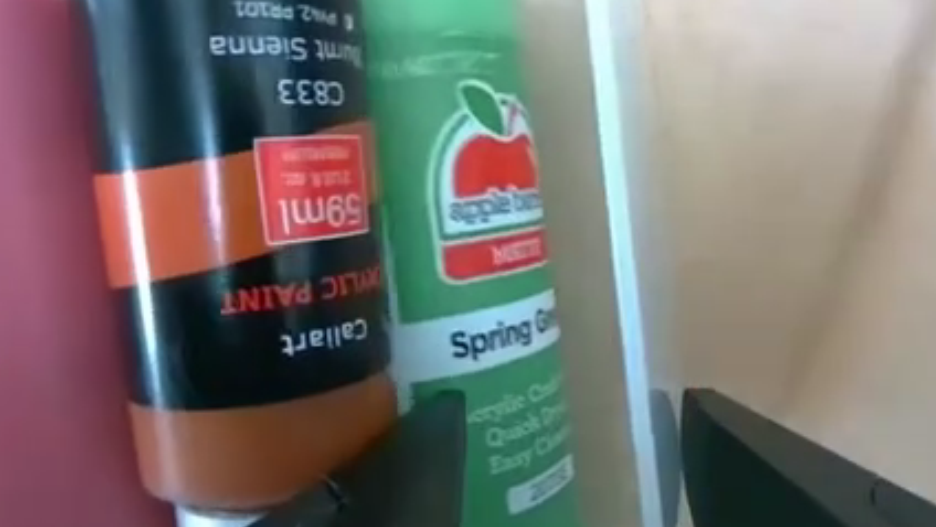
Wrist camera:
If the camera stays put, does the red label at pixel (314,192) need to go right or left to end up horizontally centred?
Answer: right
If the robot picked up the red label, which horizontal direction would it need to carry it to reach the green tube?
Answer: right
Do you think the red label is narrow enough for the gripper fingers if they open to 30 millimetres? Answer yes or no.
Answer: Yes
